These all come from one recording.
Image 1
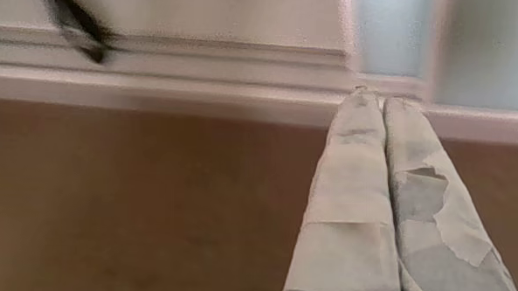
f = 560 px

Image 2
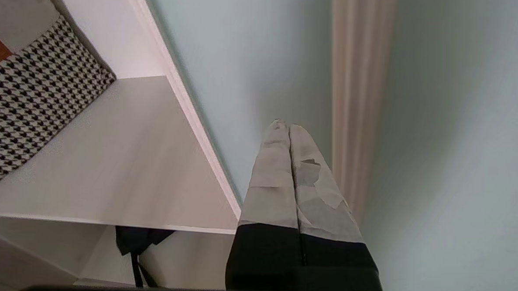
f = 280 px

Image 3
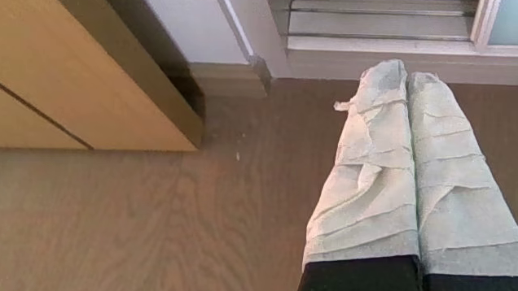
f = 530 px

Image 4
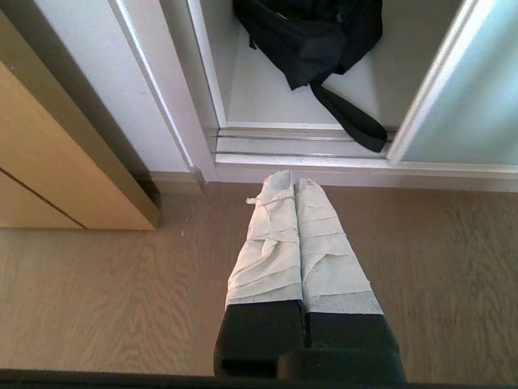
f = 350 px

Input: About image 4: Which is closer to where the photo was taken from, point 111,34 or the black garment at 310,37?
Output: Point 111,34
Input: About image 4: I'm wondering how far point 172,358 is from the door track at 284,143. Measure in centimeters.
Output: 47.5 cm
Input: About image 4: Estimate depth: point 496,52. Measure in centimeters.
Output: 47.3 cm
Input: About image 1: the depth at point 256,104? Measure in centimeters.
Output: 91.7 cm
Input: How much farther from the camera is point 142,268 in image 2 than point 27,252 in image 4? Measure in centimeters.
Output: 18.3 cm
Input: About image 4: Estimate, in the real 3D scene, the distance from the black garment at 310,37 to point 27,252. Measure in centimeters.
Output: 74.5 cm
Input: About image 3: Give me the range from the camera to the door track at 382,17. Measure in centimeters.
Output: 70.6 cm
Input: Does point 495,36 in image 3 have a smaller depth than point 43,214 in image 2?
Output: Nope
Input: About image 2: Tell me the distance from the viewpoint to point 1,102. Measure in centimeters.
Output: 61.0 cm
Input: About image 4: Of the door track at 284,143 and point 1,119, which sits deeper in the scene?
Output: The door track at 284,143
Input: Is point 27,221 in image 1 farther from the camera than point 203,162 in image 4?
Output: Yep
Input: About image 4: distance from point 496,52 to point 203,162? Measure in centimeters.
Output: 52.6 cm
